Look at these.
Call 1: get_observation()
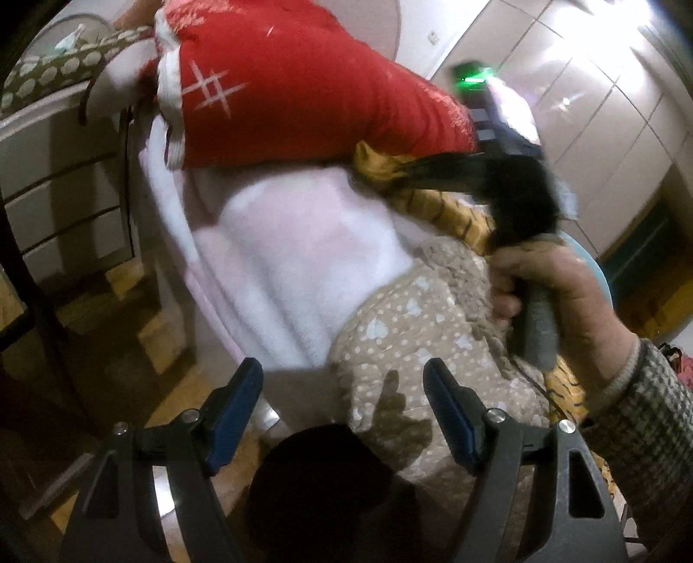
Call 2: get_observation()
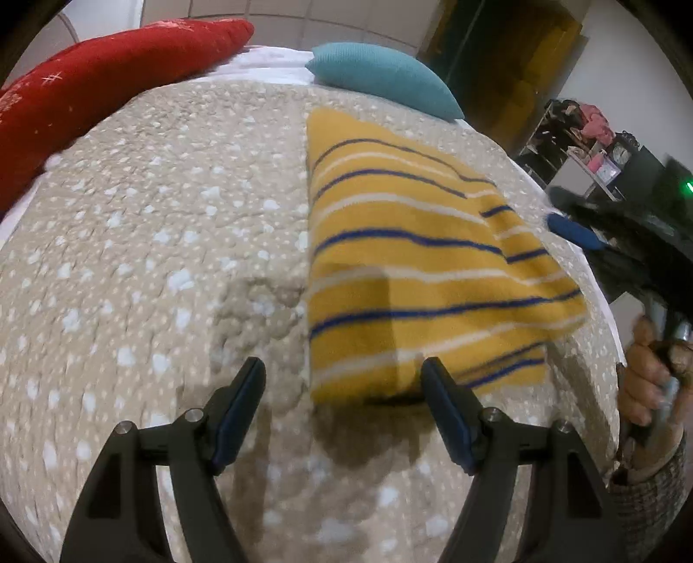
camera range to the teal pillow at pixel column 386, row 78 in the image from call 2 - 49.2 centimetres
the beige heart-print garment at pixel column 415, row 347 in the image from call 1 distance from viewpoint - 16.5 centimetres
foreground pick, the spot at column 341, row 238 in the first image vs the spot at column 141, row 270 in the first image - The spot at column 341, row 238 in the first image
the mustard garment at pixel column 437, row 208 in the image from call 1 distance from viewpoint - 29.0 centimetres
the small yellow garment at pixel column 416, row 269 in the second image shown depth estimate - 13.9 centimetres
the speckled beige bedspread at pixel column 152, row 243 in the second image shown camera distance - 15.9 centimetres
